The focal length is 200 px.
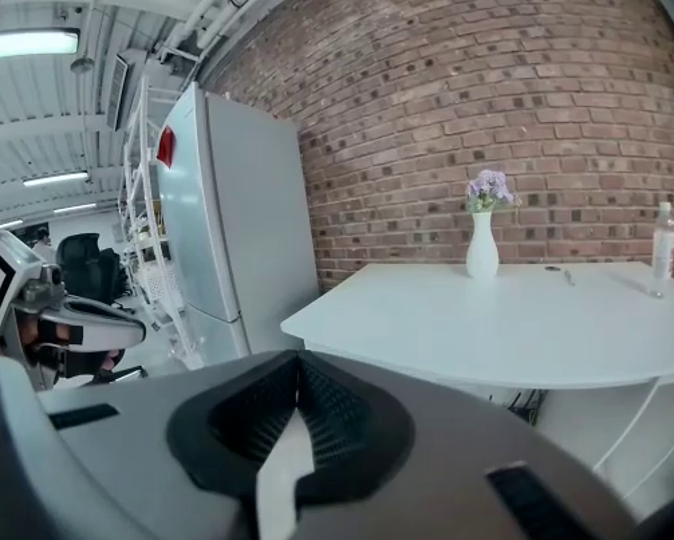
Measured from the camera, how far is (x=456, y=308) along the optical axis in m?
0.469

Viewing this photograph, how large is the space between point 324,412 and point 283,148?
97.2cm

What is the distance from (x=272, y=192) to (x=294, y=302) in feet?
1.619

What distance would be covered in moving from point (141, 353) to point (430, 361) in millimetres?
2359

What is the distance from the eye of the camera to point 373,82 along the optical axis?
0.682 m

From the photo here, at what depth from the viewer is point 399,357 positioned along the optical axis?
1.121 feet

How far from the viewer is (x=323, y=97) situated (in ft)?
2.627

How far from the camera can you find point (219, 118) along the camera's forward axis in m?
0.506

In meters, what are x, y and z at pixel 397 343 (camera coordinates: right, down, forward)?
(0.116, 0.139, 0.379)

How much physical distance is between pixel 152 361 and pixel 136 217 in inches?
51.14

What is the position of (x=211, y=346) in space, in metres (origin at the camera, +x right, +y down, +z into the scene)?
(-0.554, 0.360, 0.786)

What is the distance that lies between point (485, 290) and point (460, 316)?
17.9 cm

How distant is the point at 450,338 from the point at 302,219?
2.569 feet

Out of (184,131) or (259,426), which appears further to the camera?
(184,131)

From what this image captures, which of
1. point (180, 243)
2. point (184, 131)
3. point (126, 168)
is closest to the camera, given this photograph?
point (184, 131)

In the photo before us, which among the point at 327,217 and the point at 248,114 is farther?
the point at 327,217

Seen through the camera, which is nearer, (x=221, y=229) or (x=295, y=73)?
(x=221, y=229)

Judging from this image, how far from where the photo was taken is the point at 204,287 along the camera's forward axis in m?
0.648

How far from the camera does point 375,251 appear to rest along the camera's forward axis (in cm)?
93.2

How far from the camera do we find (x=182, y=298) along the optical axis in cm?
82.9

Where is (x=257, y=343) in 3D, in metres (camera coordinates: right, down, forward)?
(-0.295, 0.289, 0.723)

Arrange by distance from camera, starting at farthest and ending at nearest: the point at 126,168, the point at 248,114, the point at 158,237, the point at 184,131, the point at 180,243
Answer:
the point at 126,168, the point at 158,237, the point at 180,243, the point at 248,114, the point at 184,131

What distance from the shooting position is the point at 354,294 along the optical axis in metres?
0.634
